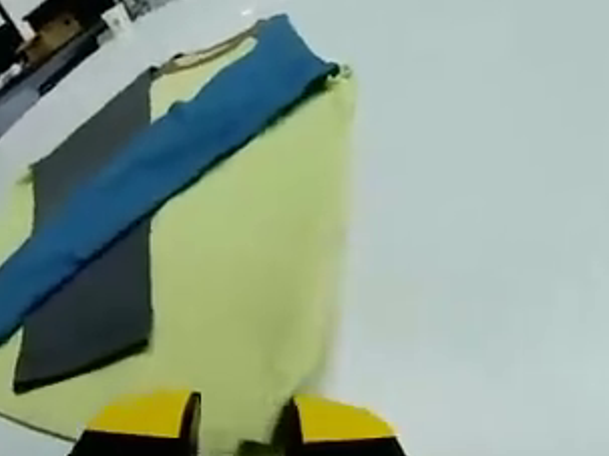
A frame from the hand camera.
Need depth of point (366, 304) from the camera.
0.16 m

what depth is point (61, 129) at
0.57 m

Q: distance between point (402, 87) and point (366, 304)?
0.17 m

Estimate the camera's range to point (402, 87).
0.27 m

